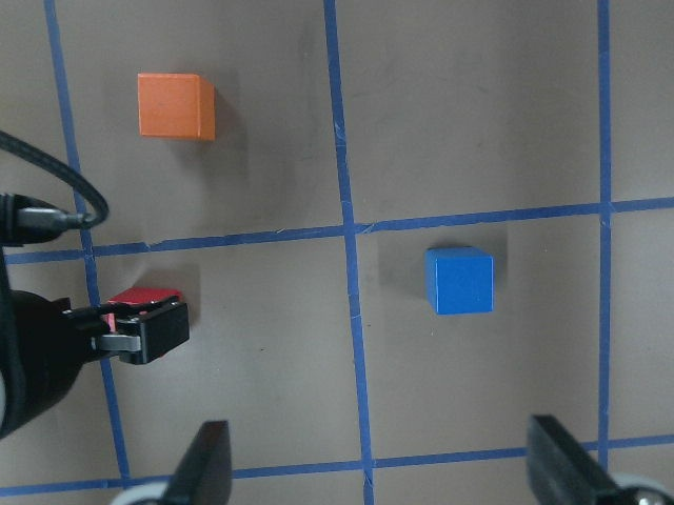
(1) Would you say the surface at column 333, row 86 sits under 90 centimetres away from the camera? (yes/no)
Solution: yes
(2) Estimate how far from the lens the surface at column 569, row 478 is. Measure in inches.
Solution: 4.7 inches
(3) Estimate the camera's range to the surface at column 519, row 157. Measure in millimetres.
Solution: 445 millimetres
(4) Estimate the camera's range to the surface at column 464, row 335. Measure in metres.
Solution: 0.472 metres
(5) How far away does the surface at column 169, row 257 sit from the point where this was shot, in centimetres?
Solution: 46.2 centimetres
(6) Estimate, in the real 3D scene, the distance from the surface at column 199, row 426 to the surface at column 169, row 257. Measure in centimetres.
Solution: 17.3 centimetres
